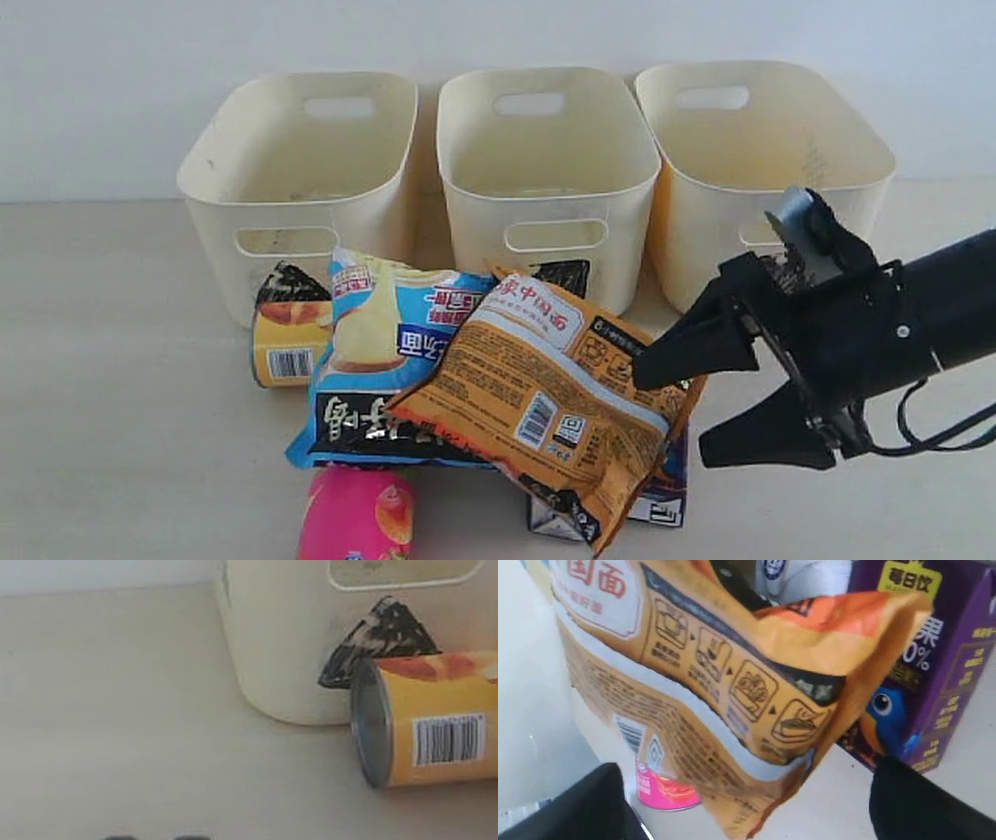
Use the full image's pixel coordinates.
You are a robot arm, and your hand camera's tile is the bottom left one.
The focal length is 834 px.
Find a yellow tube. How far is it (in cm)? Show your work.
Pixel: (488, 733)
Endpoints: (475, 652), (486, 777)
Size in pixels = sqrt((486 - 475)^2 + (777 - 652)^2) = 125 px
Real size ≈ 6.3 cm
Distance = focal length * real size / size in pixels = 834 * 6.3 / 125 = 42.0 cm
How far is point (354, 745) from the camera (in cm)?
48.3
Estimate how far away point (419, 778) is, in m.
0.421
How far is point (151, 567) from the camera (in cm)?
69.0
